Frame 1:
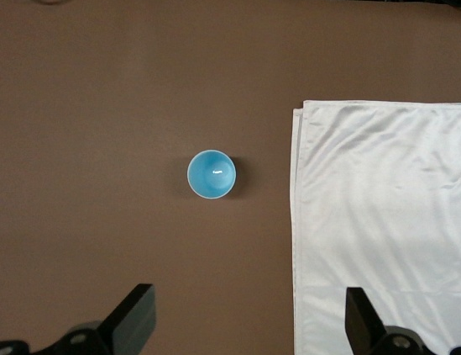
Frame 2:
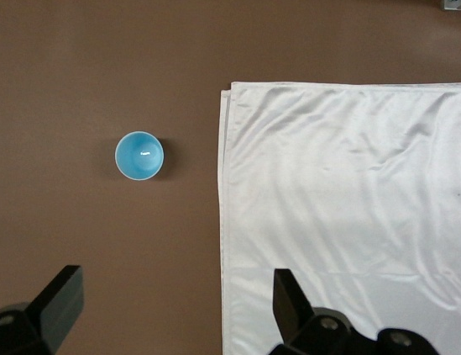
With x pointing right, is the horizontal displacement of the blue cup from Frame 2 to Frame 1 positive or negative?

Positive

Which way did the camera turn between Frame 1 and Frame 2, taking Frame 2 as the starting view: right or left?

Left

